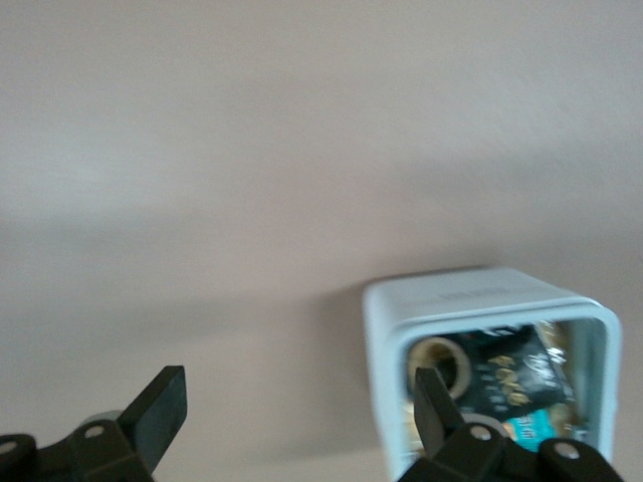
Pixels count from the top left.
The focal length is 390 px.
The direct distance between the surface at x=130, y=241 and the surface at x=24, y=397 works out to 185 mm.
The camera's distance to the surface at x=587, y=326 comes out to 259 mm.
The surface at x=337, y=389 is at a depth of 378 mm.
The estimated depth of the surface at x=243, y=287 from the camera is 353 mm.
